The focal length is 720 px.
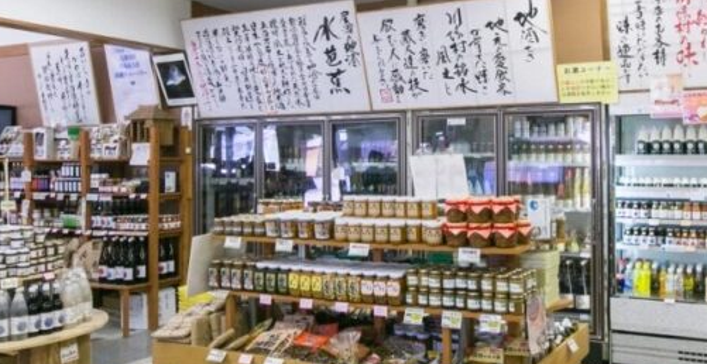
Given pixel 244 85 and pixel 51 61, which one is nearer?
pixel 244 85

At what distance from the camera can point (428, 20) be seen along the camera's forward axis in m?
5.92

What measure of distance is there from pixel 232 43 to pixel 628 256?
4.04 meters

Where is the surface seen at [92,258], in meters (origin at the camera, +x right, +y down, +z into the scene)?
(-2.46, 0.71, 7.29)

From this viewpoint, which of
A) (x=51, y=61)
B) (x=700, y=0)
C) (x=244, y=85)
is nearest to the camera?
(x=700, y=0)

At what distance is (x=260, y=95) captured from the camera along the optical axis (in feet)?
22.8

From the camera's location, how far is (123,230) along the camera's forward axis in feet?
23.7

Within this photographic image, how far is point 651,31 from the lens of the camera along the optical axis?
507 centimetres

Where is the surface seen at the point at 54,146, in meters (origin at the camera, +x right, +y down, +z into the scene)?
(-3.03, -0.39, 7.75)

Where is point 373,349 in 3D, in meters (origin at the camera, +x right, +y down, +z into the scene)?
(0.12, 0.90, 4.01)

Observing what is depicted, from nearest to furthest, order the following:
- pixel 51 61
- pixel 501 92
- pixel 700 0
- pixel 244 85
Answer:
pixel 700 0, pixel 501 92, pixel 244 85, pixel 51 61

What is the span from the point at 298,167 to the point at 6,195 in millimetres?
2731

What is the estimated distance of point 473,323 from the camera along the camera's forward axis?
12.0 ft

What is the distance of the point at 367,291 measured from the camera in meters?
3.82

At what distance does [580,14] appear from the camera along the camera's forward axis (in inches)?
240

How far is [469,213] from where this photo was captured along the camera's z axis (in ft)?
11.9

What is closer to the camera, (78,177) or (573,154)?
(573,154)

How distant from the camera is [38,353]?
16.2ft

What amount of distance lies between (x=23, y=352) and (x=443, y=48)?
147 inches

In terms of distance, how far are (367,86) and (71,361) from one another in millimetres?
3098

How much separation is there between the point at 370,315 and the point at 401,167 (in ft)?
7.26

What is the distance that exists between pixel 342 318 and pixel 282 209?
0.76 metres

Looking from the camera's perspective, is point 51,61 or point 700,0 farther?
point 51,61
